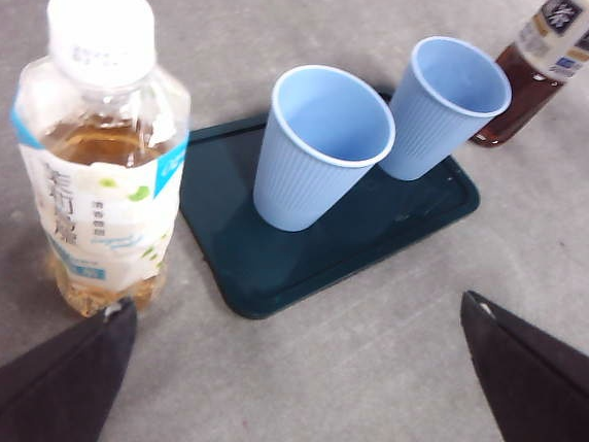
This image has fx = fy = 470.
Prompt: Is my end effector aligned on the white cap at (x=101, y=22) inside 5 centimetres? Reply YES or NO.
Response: NO

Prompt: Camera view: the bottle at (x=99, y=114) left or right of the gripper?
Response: left

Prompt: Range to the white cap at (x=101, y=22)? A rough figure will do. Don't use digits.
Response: fourteen centimetres

